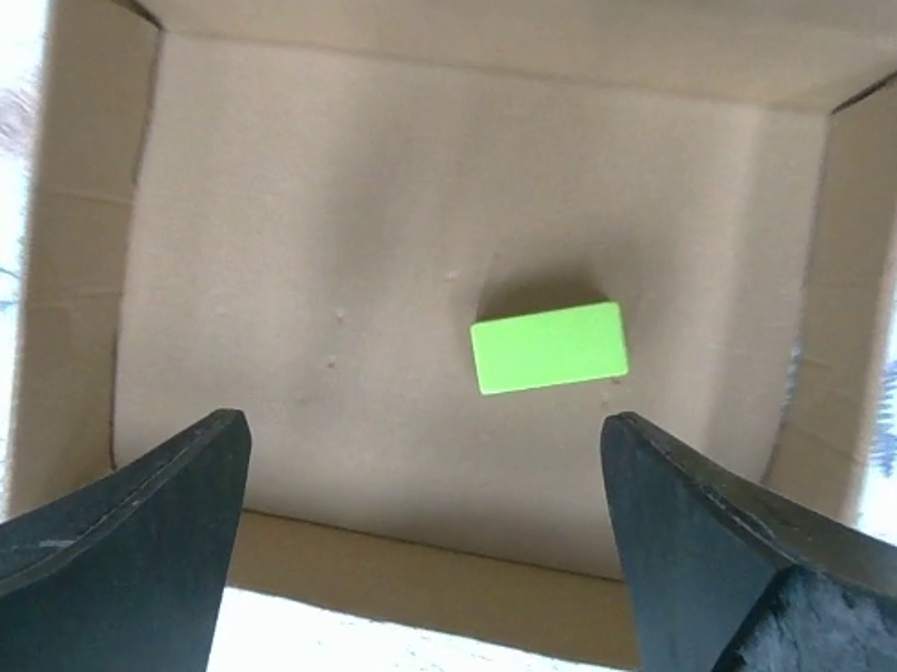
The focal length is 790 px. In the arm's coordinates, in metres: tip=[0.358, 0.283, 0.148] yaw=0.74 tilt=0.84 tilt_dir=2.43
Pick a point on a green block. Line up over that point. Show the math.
Green block: pixel (552, 348)
Spot straight below the gripper: (473, 372)
Error right in the picture ~ 0.026 m
Error up in the picture ~ 0.008 m
Picture right, in the arm's axes = (cos(yaw), sin(yaw)) = (cos(0.74), sin(0.74)) = (0.738, 0.674)
Picture up, in the arm's axes = (-sin(yaw), cos(yaw)) = (-0.674, 0.738)
Move = error right * picture right + error up * picture up = 0.026 * (0.738, 0.674) + 0.008 * (-0.674, 0.738) = (0.014, 0.023) m
Target = tip + move = (0.358, 0.283) + (0.014, 0.023) = (0.372, 0.306) m
Length of the move = sqrt(0.014**2 + 0.023**2) = 0.027 m
Lined up already (within 0.02 m)? 0.027 >= 0.02, so no
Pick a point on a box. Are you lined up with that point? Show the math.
Box: pixel (439, 108)
Spot straight below the gripper: (473, 372)
Error right in the picture ~ -0.014 m
Error up in the picture ~ 0.094 m
Picture right, in the arm's axes = (cos(yaw), sin(yaw)) = (cos(0.74), sin(0.74)) = (0.738, 0.674)
Picture up, in the arm's axes = (-sin(yaw), cos(yaw)) = (-0.674, 0.738)
Move = error right * picture right + error up * picture up = -0.014 * (0.738, 0.674) + 0.094 * (-0.674, 0.738) = (-0.074, 0.060) m
Target = tip + move = (0.358, 0.283) + (-0.074, 0.060) = (0.284, 0.343) m
Length of the move = sqrt((-0.074)**2 + 0.060**2) = 0.095 m
Lined up (within 0.02 m)? 0.095 >= 0.02, so no
